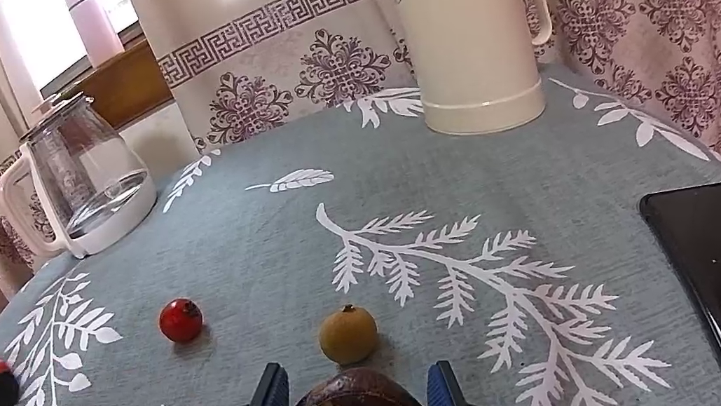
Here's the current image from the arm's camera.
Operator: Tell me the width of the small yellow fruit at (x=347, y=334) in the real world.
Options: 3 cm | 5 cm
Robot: 3 cm
